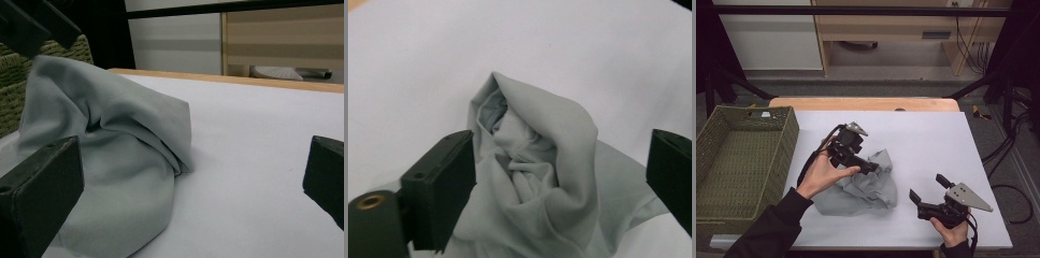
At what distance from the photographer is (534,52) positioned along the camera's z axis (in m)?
0.308

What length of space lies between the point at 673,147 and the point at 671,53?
30.9cm

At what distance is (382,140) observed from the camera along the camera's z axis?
0.836 feet

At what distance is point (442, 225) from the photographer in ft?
0.225

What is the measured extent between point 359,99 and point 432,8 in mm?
152

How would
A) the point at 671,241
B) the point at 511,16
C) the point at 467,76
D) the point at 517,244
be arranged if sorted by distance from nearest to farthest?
the point at 517,244 → the point at 671,241 → the point at 467,76 → the point at 511,16

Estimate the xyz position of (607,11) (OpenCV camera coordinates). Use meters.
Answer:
(0.129, -0.173, 0.343)

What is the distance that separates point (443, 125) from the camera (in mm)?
264

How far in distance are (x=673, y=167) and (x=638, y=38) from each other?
308 millimetres

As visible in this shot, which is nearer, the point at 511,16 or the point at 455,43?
the point at 455,43

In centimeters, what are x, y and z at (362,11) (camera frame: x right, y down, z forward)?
(-19.8, -14.9, 31.7)

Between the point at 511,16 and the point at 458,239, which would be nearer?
the point at 458,239

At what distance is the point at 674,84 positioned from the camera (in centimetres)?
29.9

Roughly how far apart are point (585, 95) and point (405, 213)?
257 mm

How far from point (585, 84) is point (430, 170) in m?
0.257

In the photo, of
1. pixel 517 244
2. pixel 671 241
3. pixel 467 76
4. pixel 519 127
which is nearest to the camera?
pixel 517 244

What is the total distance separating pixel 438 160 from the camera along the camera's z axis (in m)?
0.073

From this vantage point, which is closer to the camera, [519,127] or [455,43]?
[519,127]

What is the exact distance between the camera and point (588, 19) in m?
0.334

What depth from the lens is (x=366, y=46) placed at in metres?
0.297

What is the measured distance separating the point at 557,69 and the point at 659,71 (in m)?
0.139

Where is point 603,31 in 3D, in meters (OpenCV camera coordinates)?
(0.117, -0.137, 0.327)

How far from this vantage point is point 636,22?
1.105ft
